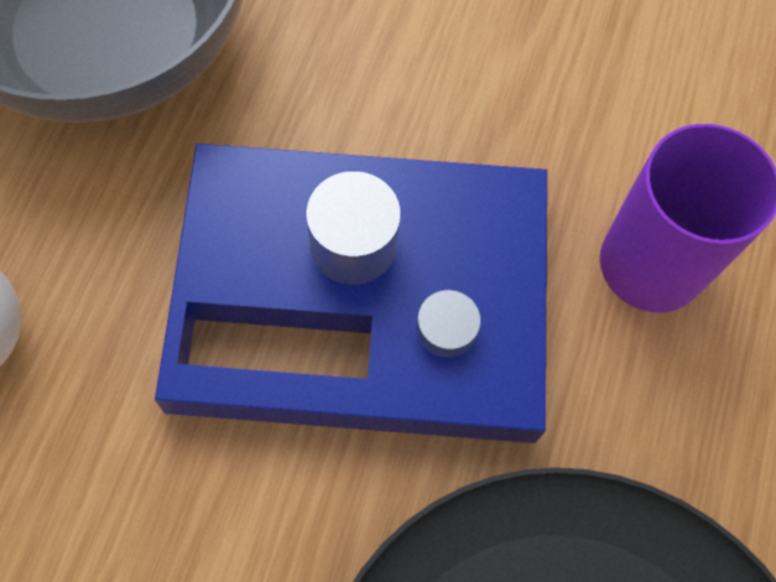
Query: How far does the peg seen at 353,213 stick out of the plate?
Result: 0.9 inches
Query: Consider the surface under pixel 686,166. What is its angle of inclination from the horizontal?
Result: 89°
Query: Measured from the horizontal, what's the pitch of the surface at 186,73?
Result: 81°
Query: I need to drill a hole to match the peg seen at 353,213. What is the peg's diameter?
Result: 1.1 inches
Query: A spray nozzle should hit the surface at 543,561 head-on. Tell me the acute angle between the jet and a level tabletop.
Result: 90°
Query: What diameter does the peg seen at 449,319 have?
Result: 0.7 inches
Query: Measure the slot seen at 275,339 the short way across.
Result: 0.8 inches
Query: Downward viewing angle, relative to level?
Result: 69°
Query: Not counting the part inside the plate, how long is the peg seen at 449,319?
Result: 0.4 inches
